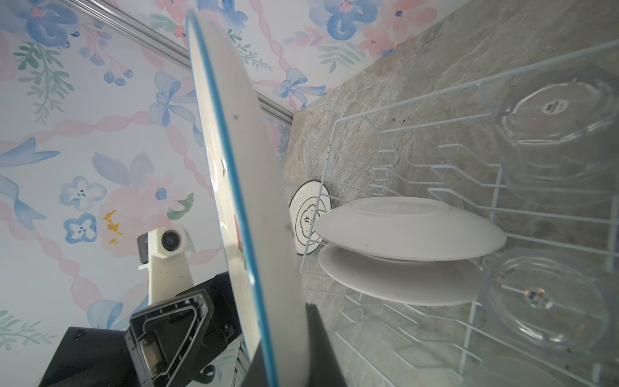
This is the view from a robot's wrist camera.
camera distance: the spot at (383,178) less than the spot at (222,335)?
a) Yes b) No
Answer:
b) No
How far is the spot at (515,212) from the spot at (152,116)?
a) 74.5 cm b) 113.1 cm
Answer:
a) 74.5 cm
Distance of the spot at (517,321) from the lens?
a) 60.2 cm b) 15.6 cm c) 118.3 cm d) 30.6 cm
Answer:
b) 15.6 cm
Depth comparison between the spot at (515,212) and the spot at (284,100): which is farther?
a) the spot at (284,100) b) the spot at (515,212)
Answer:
a) the spot at (284,100)
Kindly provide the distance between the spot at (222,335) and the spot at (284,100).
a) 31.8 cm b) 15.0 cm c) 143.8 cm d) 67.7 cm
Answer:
d) 67.7 cm
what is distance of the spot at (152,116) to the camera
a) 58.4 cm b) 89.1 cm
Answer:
a) 58.4 cm
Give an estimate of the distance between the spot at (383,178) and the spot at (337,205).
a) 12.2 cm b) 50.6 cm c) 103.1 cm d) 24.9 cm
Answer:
a) 12.2 cm
